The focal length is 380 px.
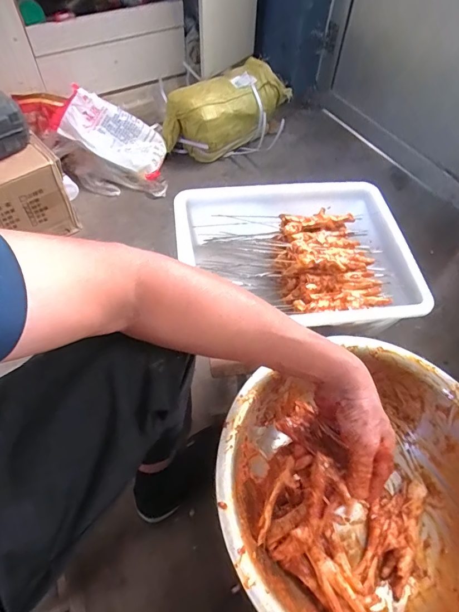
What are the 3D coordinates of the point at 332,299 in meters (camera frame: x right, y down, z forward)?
(0.156, -0.010, 0.579)

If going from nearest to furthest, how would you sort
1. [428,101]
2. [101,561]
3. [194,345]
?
[194,345]
[101,561]
[428,101]

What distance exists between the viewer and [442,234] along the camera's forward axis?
1.102 metres

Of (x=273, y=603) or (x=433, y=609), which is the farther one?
(x=433, y=609)

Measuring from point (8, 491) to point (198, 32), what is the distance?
4.430 ft

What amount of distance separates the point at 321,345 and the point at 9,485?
0.984 ft

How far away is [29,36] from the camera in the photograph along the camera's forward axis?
3.172 ft

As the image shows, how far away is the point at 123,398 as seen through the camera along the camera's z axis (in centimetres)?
34.5

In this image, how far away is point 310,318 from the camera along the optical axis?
20.92 inches

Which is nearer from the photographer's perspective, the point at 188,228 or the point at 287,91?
the point at 188,228

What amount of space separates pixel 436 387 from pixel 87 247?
415 mm

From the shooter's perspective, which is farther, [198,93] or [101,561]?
[198,93]

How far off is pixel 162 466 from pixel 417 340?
0.663 metres

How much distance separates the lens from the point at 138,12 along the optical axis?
1050 mm

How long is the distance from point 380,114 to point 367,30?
25.3 cm

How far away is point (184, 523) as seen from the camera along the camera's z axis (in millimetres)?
684

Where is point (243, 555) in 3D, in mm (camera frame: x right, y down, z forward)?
(12, 221, 338)

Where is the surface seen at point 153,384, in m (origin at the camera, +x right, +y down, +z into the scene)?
(-0.069, 0.071, 0.347)

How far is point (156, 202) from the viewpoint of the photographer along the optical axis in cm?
116.4

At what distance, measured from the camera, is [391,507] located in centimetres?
46.0

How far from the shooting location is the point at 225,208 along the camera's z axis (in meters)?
0.666

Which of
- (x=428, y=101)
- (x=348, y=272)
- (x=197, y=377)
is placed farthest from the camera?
(x=428, y=101)

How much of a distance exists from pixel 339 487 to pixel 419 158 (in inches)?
46.57
